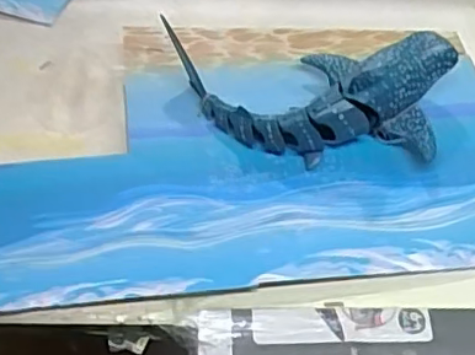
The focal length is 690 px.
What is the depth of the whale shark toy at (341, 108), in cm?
59.2
